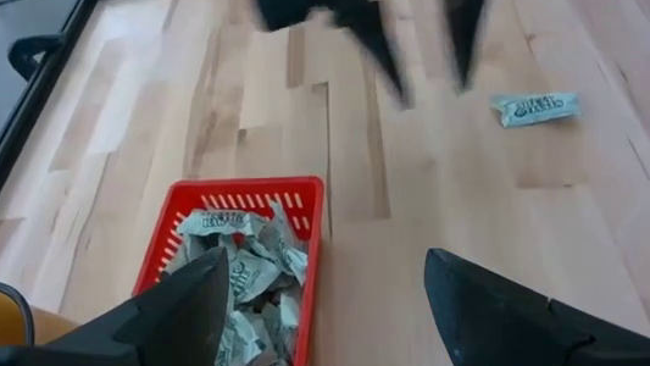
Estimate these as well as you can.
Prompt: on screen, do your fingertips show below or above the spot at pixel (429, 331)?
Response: Above.

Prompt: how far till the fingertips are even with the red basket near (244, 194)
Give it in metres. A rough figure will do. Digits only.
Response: 0.16

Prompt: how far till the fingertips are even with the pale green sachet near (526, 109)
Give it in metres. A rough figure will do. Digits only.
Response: 0.20

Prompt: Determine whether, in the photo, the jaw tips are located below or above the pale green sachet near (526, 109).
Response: Below.

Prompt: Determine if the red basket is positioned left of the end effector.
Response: Yes.

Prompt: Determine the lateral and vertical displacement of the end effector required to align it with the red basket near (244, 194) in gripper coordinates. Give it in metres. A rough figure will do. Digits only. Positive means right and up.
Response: (-0.04, -0.04)

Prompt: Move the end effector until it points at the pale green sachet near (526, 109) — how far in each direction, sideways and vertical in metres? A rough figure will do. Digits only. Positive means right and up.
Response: (0.17, 0.02)

